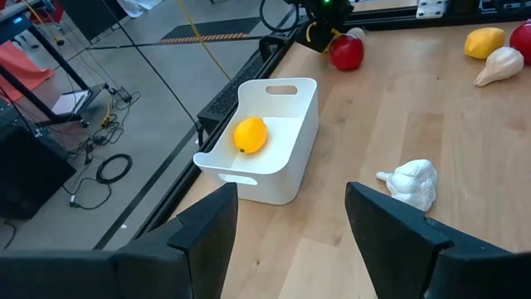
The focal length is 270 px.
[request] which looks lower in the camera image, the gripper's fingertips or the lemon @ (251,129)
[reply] the gripper's fingertips
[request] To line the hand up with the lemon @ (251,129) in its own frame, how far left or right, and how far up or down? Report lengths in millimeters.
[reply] left: 37 / down: 58
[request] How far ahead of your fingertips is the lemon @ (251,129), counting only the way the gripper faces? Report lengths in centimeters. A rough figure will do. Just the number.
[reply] 32
